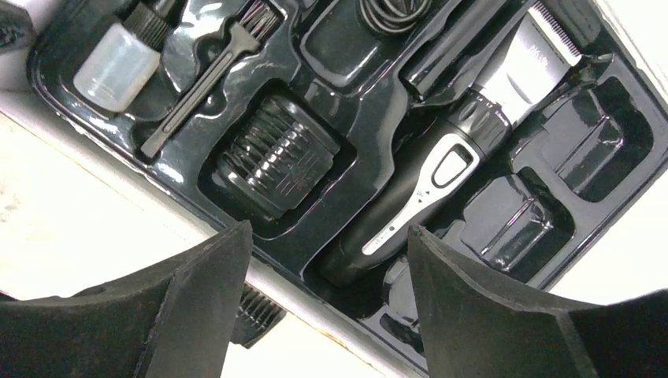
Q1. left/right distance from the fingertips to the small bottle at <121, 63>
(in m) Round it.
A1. Left: 0.08 m

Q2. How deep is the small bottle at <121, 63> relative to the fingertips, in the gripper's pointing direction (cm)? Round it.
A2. Around 4 cm

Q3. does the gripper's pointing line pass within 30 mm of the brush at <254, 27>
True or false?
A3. False

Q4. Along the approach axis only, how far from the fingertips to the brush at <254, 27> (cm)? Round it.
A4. Around 6 cm

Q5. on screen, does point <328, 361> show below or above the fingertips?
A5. Below

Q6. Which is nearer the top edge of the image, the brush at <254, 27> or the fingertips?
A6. The brush at <254, 27>

